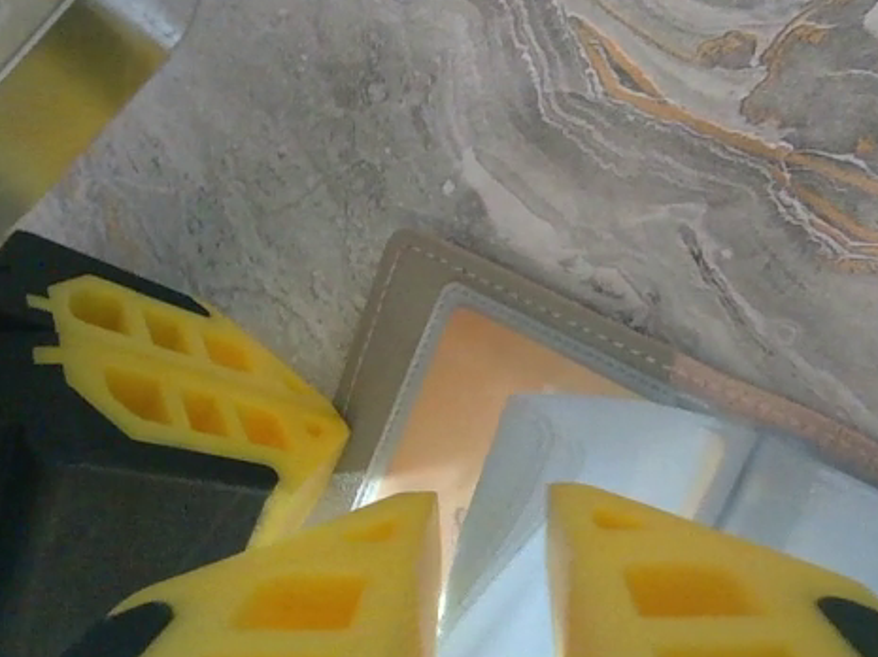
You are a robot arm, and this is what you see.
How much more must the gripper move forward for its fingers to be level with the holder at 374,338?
around 6 centimetres
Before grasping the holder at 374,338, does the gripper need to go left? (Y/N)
Y
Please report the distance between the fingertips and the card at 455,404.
around 5 centimetres
